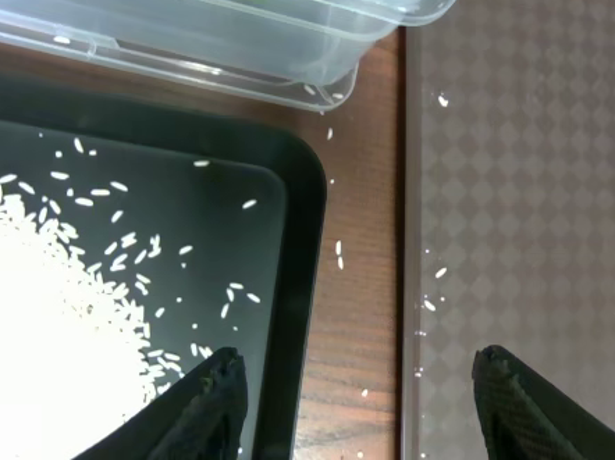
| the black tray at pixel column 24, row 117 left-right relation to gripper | left |
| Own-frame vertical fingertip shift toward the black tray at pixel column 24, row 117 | up |
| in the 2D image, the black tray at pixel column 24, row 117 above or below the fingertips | above |
